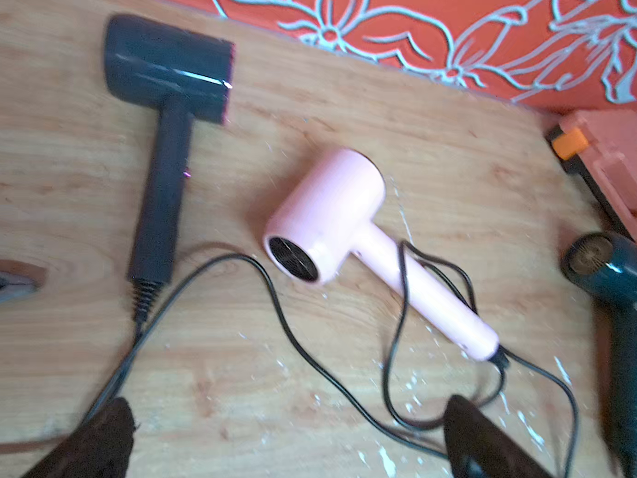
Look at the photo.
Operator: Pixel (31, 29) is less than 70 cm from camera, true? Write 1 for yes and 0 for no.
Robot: 1
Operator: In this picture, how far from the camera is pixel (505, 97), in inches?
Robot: It's 24.3 in away.
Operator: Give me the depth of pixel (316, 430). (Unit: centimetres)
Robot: Roughly 26.0 cm.
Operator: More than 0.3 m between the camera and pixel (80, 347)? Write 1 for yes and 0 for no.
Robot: 0
